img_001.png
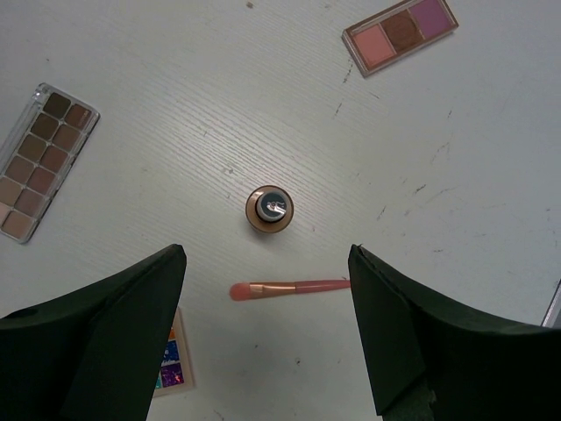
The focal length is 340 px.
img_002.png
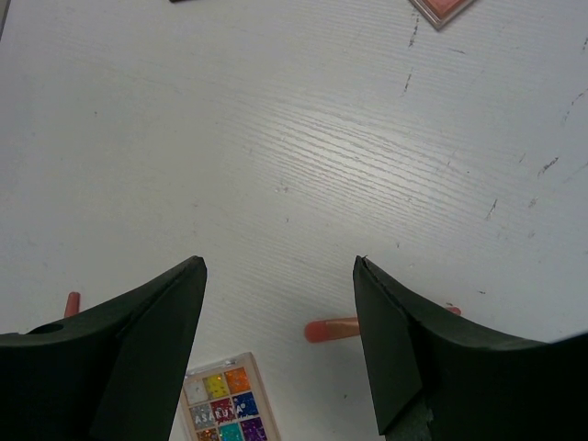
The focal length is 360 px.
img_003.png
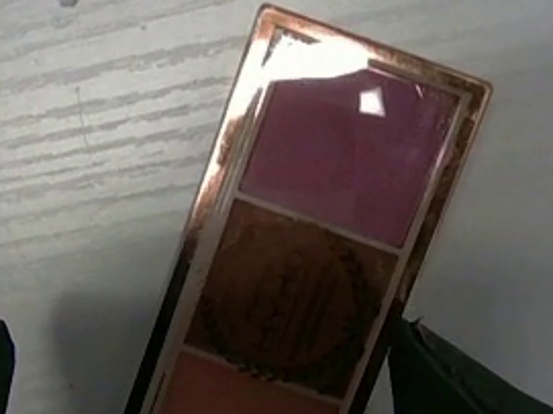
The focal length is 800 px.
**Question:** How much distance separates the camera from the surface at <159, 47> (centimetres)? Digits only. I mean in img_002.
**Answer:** 30.1

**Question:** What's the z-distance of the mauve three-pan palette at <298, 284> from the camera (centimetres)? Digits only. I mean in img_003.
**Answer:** 15.9

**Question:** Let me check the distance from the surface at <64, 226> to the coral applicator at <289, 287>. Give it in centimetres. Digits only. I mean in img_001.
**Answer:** 20.2

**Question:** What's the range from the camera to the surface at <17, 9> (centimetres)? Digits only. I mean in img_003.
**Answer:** 16.0

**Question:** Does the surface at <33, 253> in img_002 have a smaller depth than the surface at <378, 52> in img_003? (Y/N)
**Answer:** N

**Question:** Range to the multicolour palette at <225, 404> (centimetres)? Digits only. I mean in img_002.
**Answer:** 27.5

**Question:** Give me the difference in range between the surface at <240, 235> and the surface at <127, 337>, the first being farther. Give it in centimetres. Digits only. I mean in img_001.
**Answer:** 21.1

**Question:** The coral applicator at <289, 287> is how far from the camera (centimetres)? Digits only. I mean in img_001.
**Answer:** 30.2

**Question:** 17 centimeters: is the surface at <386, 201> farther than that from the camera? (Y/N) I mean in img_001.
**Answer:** Y

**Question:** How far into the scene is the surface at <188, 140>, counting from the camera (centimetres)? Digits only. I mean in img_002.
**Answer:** 29.2

